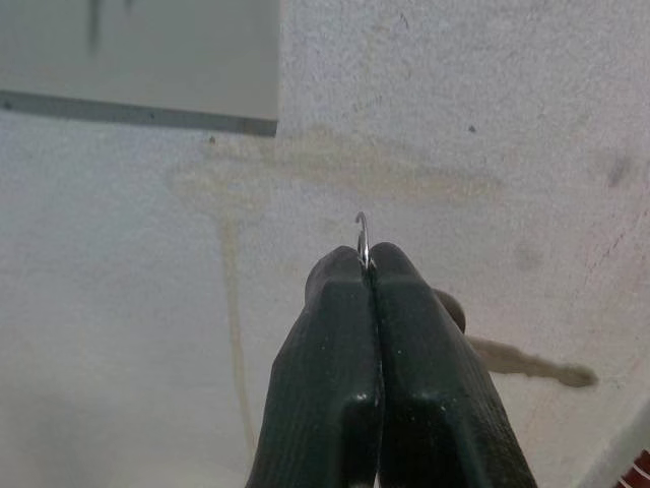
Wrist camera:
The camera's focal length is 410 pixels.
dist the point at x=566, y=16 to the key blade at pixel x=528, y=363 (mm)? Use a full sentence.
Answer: Measured point to point, the point at x=566, y=16 and the key blade at pixel x=528, y=363 are 191 millimeters apart.
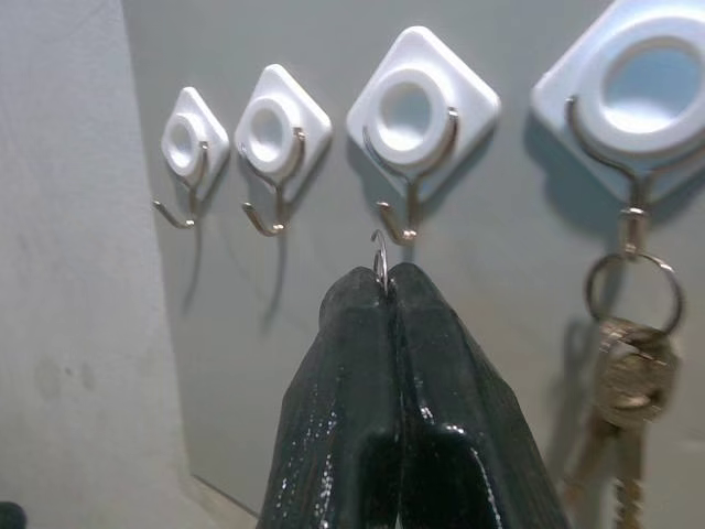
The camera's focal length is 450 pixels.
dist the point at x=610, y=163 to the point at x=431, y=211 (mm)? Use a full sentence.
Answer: Measured point to point, the point at x=610, y=163 and the point at x=431, y=211 are 53 millimeters apart.
